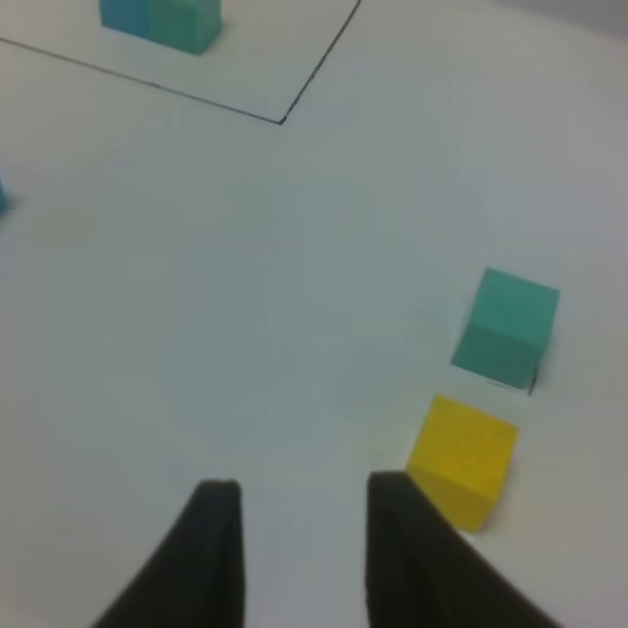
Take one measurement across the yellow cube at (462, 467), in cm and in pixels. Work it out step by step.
Actual span ≈ 4.2 cm
Opposite edges: (414, 447), (504, 484)
Apparent span = √((504 − 414)² + (484 − 447)²) = 97 px
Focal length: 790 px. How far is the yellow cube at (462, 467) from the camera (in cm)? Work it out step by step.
Depth = focal length × actual span ÷ apparent span = 790 × 4.2 ÷ 97 = 34.2 cm
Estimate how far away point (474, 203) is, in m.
0.516
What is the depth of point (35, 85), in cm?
55.5
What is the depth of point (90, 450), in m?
0.388
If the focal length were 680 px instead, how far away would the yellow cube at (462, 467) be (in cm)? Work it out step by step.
Depth = focal length × actual span ÷ apparent span = 680 × 4.2 ÷ 97 = 29.4 cm
